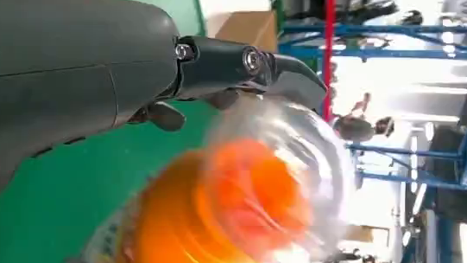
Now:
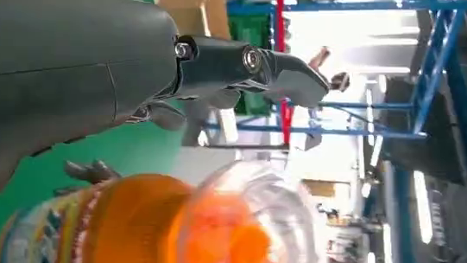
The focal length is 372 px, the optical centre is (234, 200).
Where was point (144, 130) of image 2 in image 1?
hidden
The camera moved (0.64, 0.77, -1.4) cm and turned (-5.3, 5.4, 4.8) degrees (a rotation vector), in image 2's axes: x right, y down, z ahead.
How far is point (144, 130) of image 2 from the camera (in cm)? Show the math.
In image 1: hidden, so can't triangulate
Estimated depth ~ 83.6 cm
